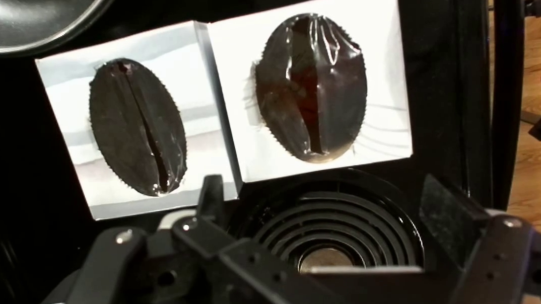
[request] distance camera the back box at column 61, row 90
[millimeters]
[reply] About 241 millimeters from the camera.
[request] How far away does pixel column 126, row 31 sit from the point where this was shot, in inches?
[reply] Depth: 14 inches.
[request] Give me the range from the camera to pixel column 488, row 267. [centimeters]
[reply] Close to 9 centimeters.
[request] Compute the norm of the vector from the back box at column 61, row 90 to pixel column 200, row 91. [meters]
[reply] Estimated: 0.09 meters.
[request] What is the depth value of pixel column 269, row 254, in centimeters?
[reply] Its depth is about 9 centimeters.
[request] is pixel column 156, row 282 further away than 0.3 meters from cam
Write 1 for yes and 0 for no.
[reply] 0
